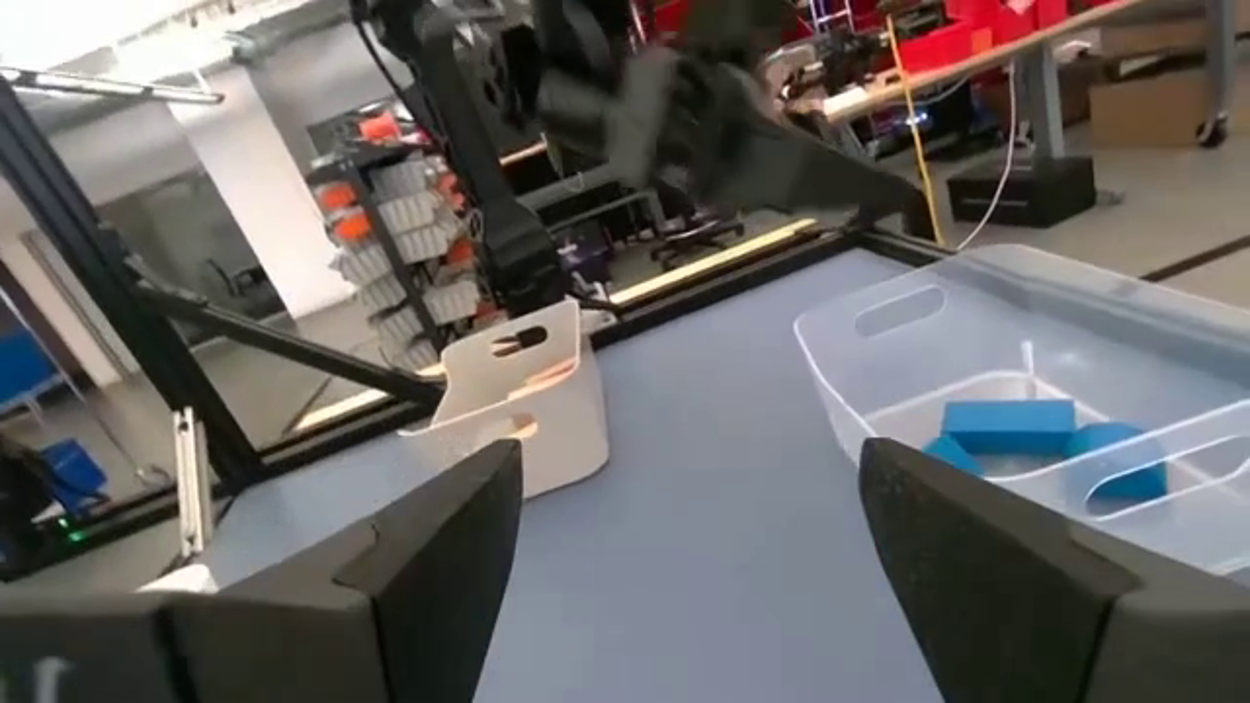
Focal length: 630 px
The breadth of the blue block at 991,426 is about 28 mm.
